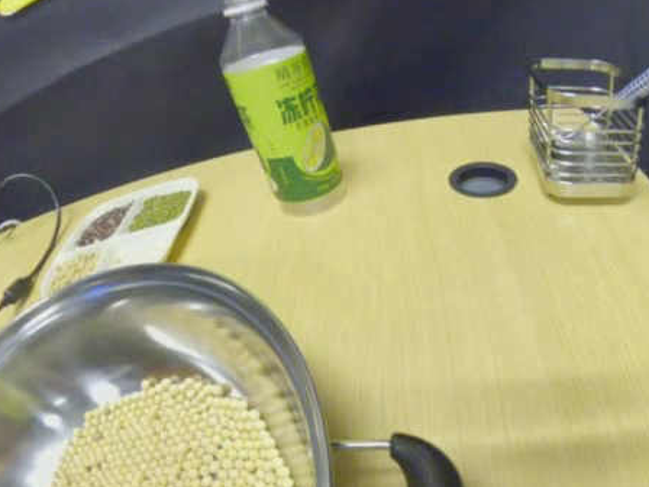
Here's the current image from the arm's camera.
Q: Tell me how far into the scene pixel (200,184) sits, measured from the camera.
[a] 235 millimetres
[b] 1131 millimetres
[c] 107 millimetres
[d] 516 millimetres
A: d
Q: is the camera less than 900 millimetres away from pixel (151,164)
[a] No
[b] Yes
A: b
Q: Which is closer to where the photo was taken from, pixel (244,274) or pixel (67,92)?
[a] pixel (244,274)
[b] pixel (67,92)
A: a
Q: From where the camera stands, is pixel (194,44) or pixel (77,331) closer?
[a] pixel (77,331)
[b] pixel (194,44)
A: a
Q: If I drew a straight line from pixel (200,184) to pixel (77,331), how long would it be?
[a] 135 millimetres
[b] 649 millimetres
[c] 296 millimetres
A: c
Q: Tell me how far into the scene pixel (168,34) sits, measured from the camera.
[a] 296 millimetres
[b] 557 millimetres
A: b
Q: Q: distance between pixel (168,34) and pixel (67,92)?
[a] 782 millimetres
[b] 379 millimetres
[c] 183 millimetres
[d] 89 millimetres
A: c
